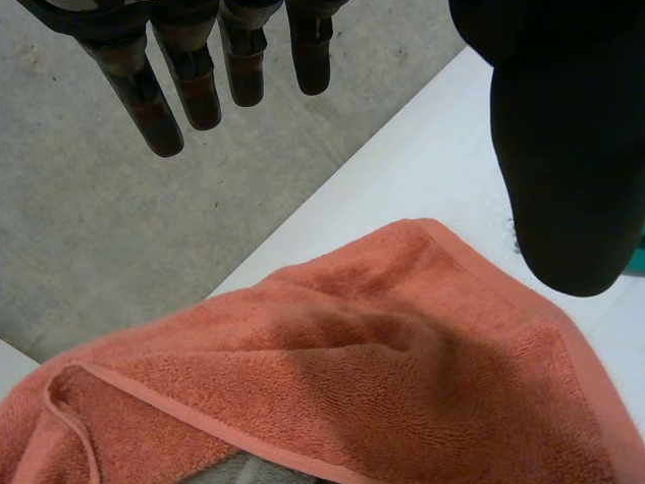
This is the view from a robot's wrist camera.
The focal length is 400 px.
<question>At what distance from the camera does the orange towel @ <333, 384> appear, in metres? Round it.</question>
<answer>0.20 m</answer>
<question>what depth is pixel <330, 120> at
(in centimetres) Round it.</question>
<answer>69 cm</answer>
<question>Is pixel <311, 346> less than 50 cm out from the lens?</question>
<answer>yes</answer>
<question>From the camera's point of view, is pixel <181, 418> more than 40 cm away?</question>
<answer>no</answer>
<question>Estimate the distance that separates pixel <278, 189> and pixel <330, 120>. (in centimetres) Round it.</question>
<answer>15 cm</answer>
